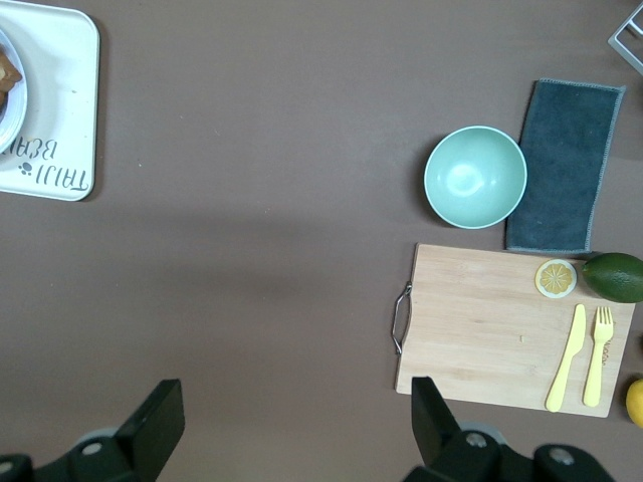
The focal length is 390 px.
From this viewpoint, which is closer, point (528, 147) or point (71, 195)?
point (528, 147)

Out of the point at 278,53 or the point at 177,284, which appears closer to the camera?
the point at 278,53

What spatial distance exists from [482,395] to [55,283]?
69.0 cm

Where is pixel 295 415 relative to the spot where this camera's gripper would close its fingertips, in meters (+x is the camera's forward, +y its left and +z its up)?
(0.463, 0.034, -0.220)

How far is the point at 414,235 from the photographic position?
0.57 metres

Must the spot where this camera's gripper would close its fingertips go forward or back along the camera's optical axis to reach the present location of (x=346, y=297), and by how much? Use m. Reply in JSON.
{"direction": "forward", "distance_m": 0.429}

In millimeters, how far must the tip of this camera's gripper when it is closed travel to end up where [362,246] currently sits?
425

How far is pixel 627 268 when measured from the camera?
0.50 meters

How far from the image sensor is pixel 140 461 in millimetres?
115

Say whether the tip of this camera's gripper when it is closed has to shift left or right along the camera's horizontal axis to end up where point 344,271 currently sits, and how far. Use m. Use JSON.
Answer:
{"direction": "right", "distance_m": 0.041}

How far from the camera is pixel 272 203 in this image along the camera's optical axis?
575mm

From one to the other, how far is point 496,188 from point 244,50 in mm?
402

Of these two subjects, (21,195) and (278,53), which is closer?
(278,53)

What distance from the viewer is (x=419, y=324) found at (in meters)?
0.58

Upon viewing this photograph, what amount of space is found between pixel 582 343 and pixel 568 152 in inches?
11.24

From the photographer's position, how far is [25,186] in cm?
58.2

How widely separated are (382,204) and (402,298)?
0.14 meters

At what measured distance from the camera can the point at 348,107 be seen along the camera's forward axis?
55.0cm

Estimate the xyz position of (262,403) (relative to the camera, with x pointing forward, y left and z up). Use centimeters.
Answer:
(62.6, 9.9, -26.0)

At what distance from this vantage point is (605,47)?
1.721ft

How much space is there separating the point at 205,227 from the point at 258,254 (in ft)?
0.29

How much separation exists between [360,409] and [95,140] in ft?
1.90

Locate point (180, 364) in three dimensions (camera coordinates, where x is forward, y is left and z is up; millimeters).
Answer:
(621, 230, -195)

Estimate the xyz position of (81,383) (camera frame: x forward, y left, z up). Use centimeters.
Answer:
(63.4, 39.9, -23.2)

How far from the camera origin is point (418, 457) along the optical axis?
0.63 m
